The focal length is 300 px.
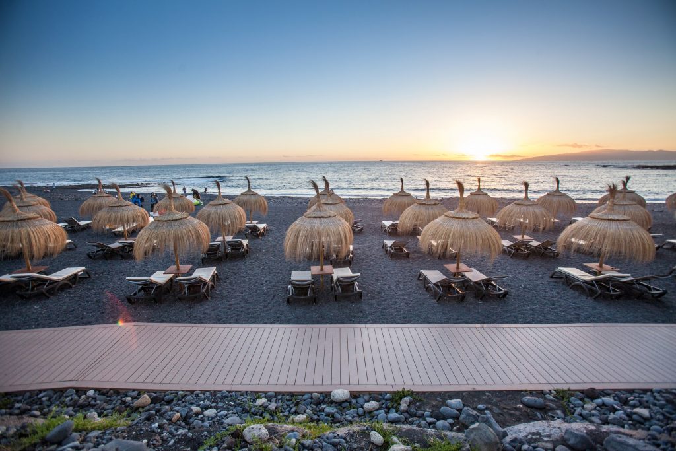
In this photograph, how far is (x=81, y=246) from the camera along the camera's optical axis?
12250 millimetres

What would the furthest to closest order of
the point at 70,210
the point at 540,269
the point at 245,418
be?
the point at 70,210
the point at 540,269
the point at 245,418

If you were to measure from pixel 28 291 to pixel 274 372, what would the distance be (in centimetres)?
771

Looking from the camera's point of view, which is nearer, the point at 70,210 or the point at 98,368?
the point at 98,368

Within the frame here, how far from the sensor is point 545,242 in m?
10.5

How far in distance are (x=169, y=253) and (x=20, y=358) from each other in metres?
6.75

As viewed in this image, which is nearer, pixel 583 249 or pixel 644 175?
pixel 583 249

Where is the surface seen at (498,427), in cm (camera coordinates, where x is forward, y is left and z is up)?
(362, -197, -247)

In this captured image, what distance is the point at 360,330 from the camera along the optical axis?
5.85m

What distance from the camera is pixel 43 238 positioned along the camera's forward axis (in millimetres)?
8102

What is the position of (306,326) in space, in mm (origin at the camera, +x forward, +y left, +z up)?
(6004, 636, -2049)

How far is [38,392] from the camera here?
439 centimetres

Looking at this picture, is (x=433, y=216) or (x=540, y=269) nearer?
(x=540, y=269)

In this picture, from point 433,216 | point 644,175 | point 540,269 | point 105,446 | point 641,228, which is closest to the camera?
point 105,446

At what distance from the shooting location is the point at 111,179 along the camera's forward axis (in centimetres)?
6675

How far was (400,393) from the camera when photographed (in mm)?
4246

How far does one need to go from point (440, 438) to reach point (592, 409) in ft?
7.71

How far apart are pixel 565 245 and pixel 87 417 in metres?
11.0

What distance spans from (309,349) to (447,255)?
7120 mm

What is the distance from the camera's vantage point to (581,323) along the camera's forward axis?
6156 mm

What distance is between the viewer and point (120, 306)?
7.17 meters

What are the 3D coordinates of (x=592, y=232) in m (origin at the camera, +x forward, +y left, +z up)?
(7.70, -6.63, -0.19)

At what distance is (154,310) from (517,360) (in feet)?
25.0
